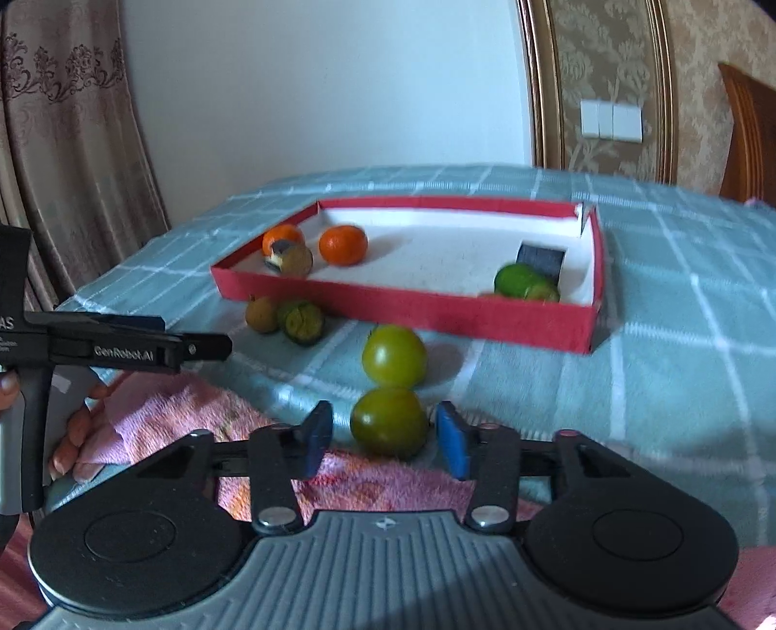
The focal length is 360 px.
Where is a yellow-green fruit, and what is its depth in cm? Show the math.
Position in the image: (389, 423)
Edges: (385, 456), (394, 387)
Size in the image = sqrt((394 - 385)^2 + (456 - 387)^2) = 70 px
Actual size ≈ 3.0 cm
Depth = focal length * actual size / size in the image = 360 * 3.0 / 70 = 15.4 cm
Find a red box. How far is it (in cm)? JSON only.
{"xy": [435, 252], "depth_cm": 33.0}
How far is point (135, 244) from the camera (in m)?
1.042
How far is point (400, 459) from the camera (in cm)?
15.2
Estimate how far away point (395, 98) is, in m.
0.821
